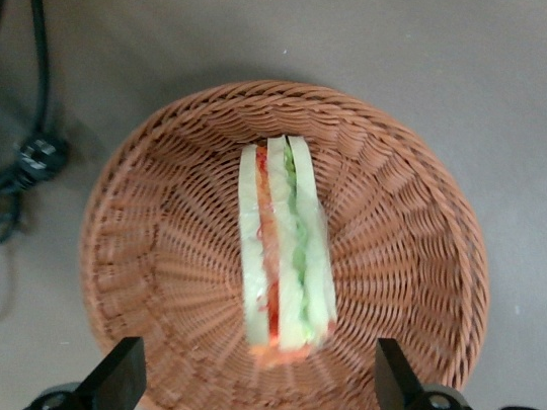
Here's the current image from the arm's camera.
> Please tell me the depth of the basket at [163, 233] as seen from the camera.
In this image, the depth of the basket at [163, 233] is roughly 32.9 centimetres.
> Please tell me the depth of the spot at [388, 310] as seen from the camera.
In this image, the depth of the spot at [388, 310] is roughly 29.9 centimetres.
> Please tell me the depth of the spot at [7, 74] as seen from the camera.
In this image, the depth of the spot at [7, 74] is roughly 34.5 centimetres.
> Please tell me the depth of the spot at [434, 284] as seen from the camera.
In this image, the depth of the spot at [434, 284] is roughly 27.7 centimetres.
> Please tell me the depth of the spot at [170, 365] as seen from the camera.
In this image, the depth of the spot at [170, 365] is roughly 32.8 centimetres.
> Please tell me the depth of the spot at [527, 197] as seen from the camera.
In this image, the depth of the spot at [527, 197] is roughly 28.0 centimetres.
